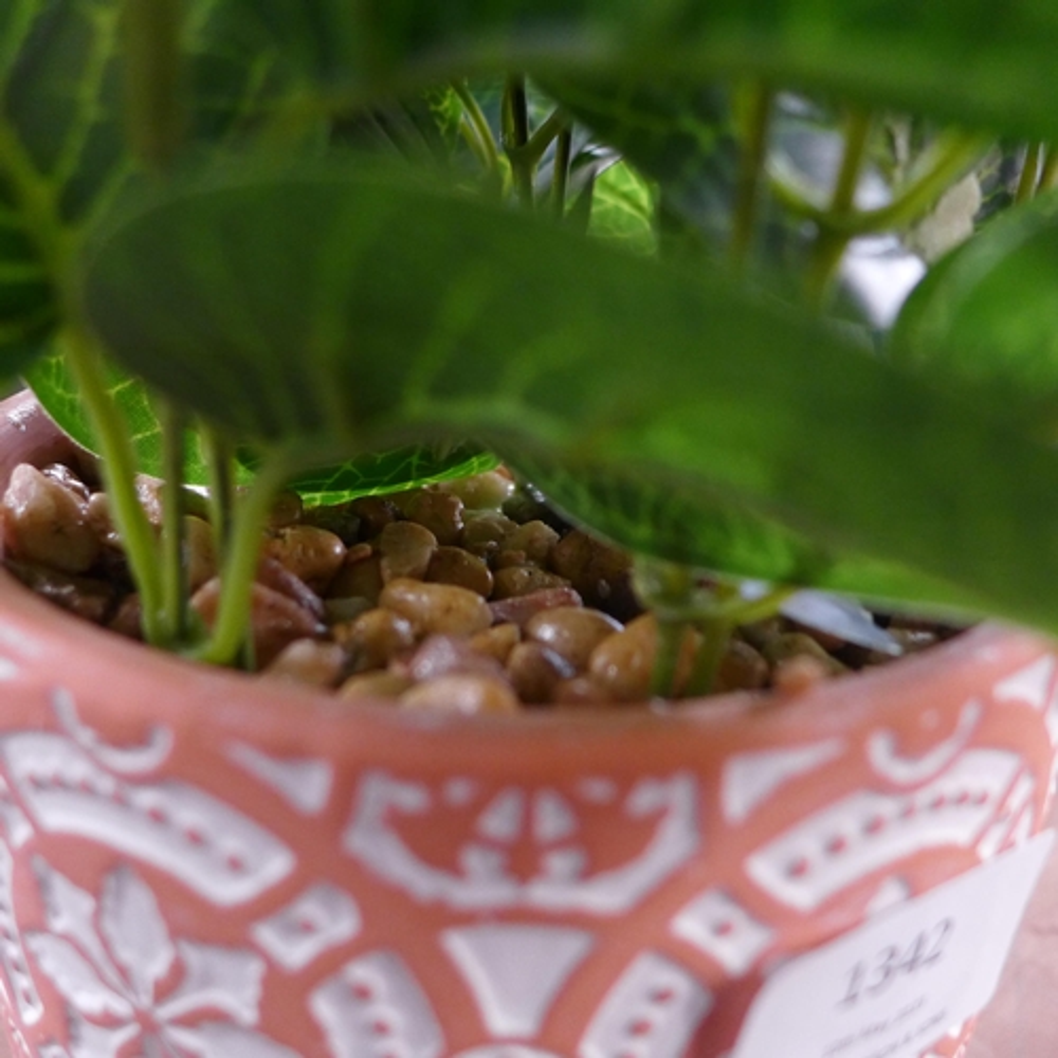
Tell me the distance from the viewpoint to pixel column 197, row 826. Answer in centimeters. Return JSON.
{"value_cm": 17.7}
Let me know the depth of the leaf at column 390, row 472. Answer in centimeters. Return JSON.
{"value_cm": 23.3}
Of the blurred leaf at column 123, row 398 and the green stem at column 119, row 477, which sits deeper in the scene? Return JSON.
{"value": "blurred leaf"}
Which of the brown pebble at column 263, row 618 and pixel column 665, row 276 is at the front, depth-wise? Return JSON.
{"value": "pixel column 665, row 276"}
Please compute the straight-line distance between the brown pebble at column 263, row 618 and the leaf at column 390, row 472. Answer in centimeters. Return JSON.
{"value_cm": 3.7}
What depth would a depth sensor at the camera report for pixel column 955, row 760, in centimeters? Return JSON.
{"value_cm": 18.3}
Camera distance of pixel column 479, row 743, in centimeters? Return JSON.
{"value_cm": 16.8}
